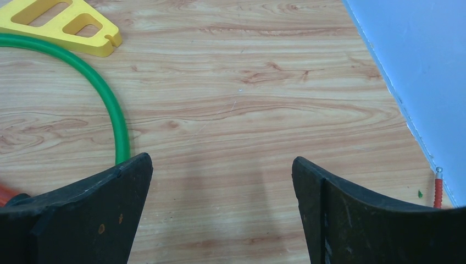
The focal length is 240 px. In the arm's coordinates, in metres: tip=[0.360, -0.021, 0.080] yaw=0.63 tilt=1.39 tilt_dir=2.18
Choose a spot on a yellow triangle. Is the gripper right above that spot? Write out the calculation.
Yellow triangle: pixel (55, 31)
Spot straight below the gripper: (216, 188)
Gap right in the image ≈ -0.176 m
Gap up in the image ≈ 0.156 m
Image right, in the arm's axes = (cos(yaw), sin(yaw)) = (cos(0.63), sin(0.63)) = (0.808, 0.589)
Image up, in the arm's axes = (-sin(yaw), cos(yaw)) = (-0.589, 0.808)
Move = gap right × image right + gap up × image up = -0.176 × (0.808, 0.589) + 0.156 × (-0.589, 0.808) = (-0.234, 0.022) m
Goal = tip + move = (0.360, -0.021) + (-0.234, 0.022) = (0.126, 0.001) m
Distance to move = √((-0.234)² + 0.022²) = 0.235 m
Lined up (within 0.02 m)? 0.235 ≥ 0.02, so no
